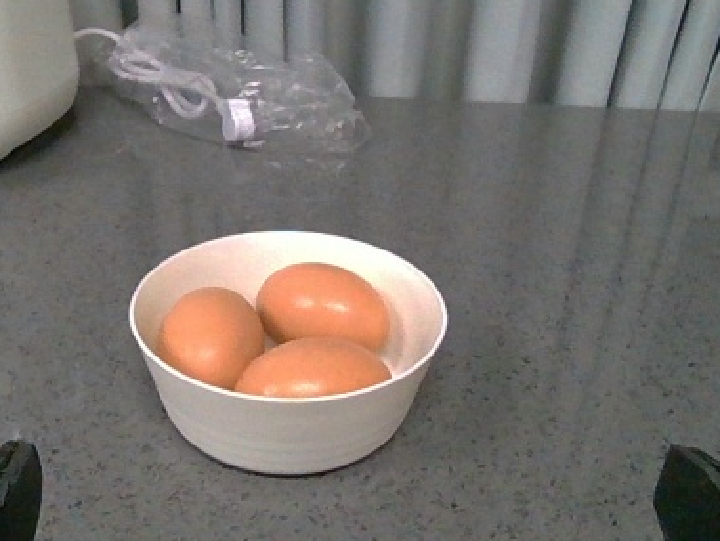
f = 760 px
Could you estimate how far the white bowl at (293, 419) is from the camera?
24.1 centimeters
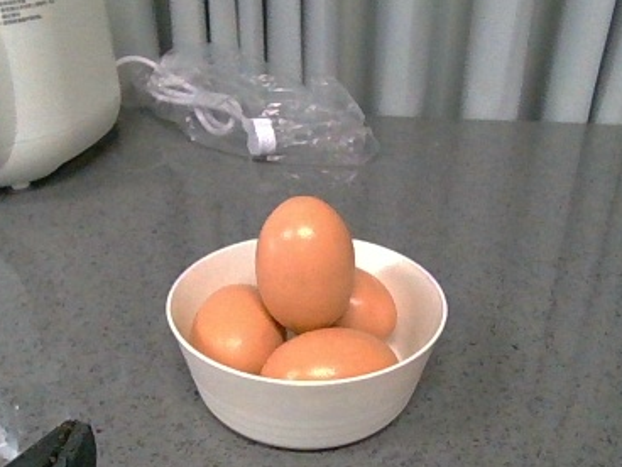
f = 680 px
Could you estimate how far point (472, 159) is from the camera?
59.6 centimeters
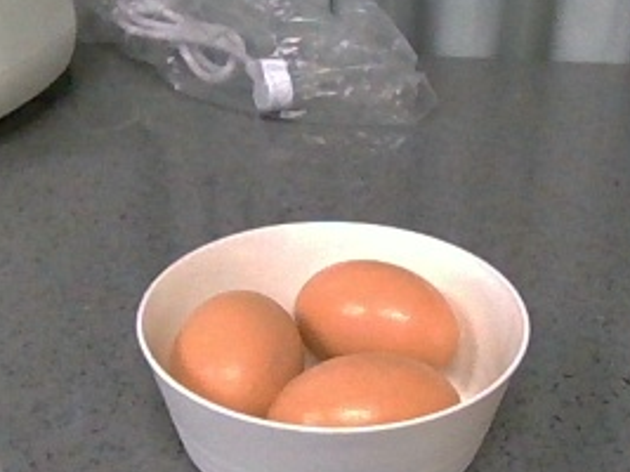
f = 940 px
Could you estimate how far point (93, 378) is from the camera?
33.4 centimeters
